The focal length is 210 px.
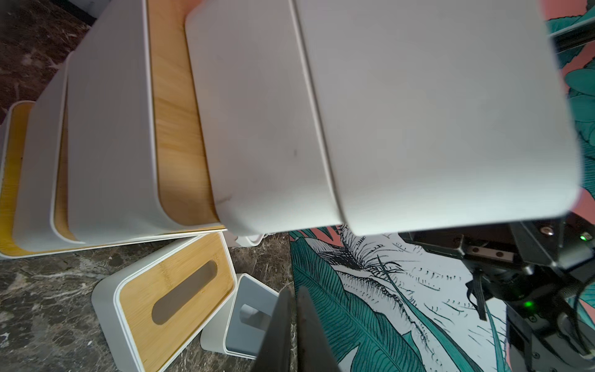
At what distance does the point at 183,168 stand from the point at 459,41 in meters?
0.104

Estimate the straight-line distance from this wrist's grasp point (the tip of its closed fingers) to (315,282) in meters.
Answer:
0.700

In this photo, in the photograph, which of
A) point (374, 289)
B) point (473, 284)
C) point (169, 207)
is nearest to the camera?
point (169, 207)

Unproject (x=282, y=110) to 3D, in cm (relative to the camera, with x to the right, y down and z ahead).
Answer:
(-0.4, -2.5, 8.0)

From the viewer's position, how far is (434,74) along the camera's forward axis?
2.19 inches

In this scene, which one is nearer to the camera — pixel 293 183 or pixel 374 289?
pixel 293 183

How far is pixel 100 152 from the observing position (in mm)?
108

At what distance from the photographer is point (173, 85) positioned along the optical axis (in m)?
0.098

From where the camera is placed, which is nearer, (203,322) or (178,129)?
(178,129)

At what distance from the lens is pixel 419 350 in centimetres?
56.5

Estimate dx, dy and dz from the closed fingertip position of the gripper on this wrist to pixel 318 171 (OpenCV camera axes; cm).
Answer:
(0.9, -5.3, -2.3)

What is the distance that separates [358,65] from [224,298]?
1.335 feet

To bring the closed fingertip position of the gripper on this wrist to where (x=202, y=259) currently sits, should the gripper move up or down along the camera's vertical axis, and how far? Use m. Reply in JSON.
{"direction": "down", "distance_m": 0.073}

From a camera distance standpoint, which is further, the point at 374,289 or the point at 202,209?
the point at 374,289

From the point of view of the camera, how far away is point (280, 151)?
3.19 inches

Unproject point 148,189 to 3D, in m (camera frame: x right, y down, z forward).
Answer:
(-0.058, 0.004, 0.085)

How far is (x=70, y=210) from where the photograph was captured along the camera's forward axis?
123 mm

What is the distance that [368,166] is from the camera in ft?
0.212

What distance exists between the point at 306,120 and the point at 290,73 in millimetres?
19

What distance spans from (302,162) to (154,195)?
0.197ft

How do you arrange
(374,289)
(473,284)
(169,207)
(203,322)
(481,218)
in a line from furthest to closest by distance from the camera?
(374,289)
(203,322)
(473,284)
(169,207)
(481,218)

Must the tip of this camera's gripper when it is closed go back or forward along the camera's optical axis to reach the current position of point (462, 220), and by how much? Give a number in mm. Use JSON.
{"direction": "back", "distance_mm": 33}

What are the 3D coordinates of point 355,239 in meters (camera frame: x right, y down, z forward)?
(0.211, 0.184, 0.692)

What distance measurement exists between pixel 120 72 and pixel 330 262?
724 millimetres

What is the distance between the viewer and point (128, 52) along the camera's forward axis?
9.9 centimetres

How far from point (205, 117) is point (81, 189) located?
8.4cm

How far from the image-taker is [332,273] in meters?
0.708
